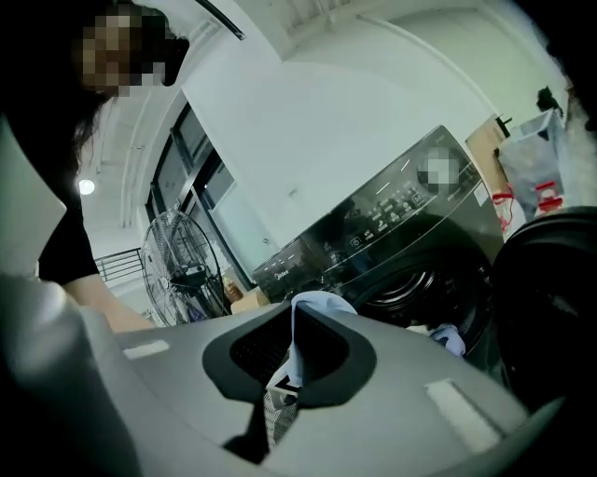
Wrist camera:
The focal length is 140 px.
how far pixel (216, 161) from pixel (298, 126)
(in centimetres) 144.9 centimetres
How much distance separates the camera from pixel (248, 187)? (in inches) 47.5 inches
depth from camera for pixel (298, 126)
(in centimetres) 94.8 centimetres
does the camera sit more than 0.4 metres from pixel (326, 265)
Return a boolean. False
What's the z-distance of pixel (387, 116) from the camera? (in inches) 27.7 inches
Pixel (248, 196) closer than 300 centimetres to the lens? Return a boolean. True
